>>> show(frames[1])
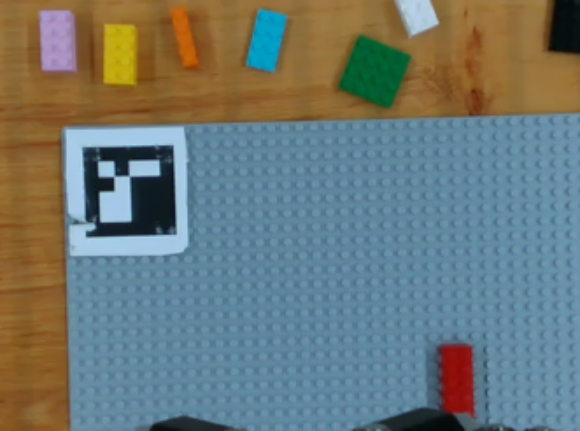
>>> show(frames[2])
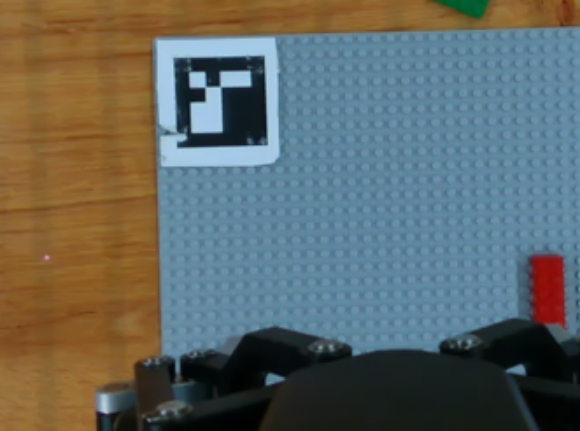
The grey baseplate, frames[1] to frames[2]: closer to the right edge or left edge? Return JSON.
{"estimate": "right edge"}

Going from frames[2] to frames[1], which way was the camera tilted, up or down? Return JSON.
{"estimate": "up"}

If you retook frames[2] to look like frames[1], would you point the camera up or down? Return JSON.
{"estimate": "up"}

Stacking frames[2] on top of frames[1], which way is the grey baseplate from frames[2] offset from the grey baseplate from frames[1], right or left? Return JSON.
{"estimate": "right"}

